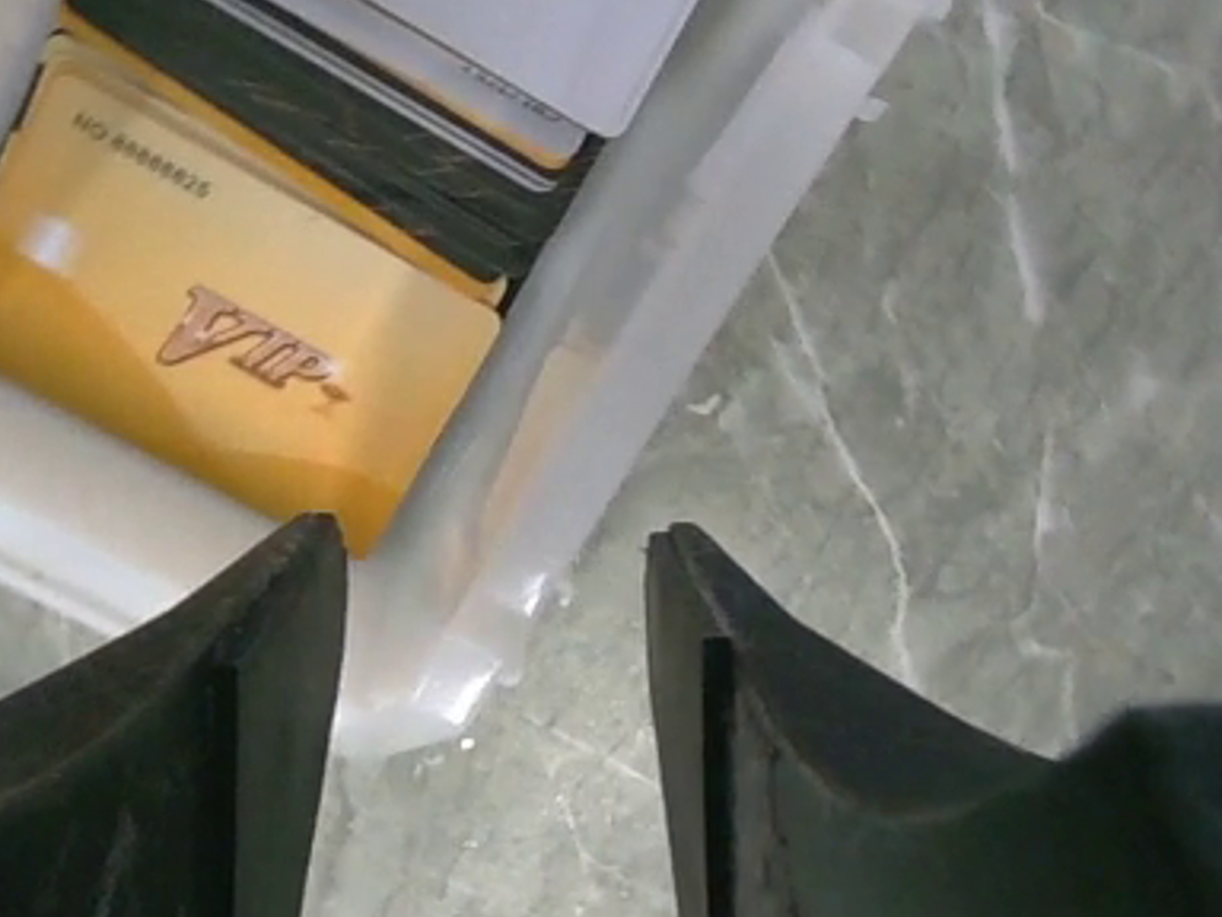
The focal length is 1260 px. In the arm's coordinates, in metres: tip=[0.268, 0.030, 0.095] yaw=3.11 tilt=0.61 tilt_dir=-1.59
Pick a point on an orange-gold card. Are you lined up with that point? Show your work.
Orange-gold card: at (147, 281)
Where the gripper would land if it went straight down: (521, 477)
Error right in the image ≈ -0.067 m
Error up in the image ≈ 0.017 m
Image right, in the arm's axes = (cos(yaw), sin(yaw)) = (cos(3.11), sin(3.11)) = (-1.000, 0.032)
Image up, in the arm's axes = (-sin(yaw), cos(yaw)) = (-0.032, -1.000)
Move = error right × image right + error up × image up = -0.067 × (-1.000, 0.032) + 0.017 × (-0.032, -1.000) = (0.066, -0.019) m
New position = tip + move = (0.268, 0.030) + (0.066, -0.019) = (0.334, 0.011) m
Length of the move = √(0.066² + (-0.019)²) = 0.069 m
Lined up (within 0.02 m)? 0.069 ≥ 0.02, so no
